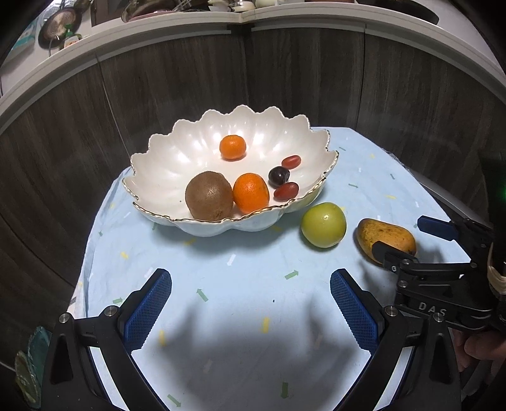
What depth direction, closer to the camera or farther from it, takes the kiwi to the smaller tangerine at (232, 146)?
farther
Quick one: in the image, is the round green fruit at (324, 223) down or up from the smaller tangerine?
down
For the kiwi at (208, 194) to reach the location of the round green fruit at (324, 223), what distances along the camera's left/right, up/down and forward/back are needed? Give it in millimetres. Use signs: + is left and up and forward.
[-111, -28, -11]
In the robot's view, is the smaller tangerine narrower than 70 mm? Return a boolean.
true
In terms of the image's left and right, which way does the round green fruit at (324, 223) go to reach the smaller tangerine?
left
